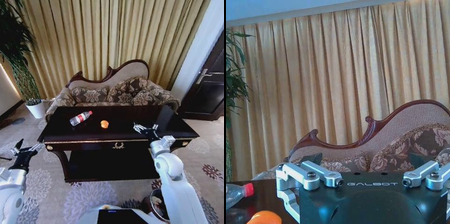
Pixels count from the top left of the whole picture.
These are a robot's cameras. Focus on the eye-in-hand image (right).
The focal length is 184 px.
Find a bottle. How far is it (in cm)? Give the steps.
Pixel: (228, 195)
Edge pixels: (227, 183), (232, 206)
Span in pixels = √((232 - 227)² + (206 - 183)²) = 24 px
Physical span ≈ 5.7 cm
Distance = focal length · physical span / span in pixels = 184 · 5.7 / 24 = 43.7 cm
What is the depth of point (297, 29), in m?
2.38
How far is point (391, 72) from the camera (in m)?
2.30
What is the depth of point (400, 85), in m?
2.33
